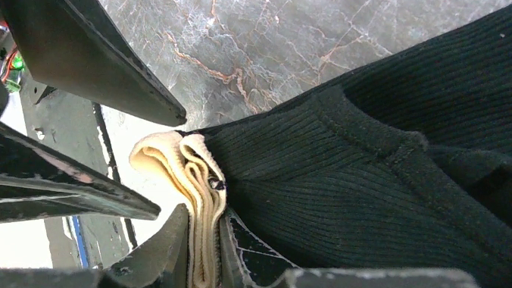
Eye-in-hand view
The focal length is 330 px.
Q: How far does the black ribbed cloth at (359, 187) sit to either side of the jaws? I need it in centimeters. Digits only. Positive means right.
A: 4.0
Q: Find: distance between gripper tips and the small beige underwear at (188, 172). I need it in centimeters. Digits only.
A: 2.9
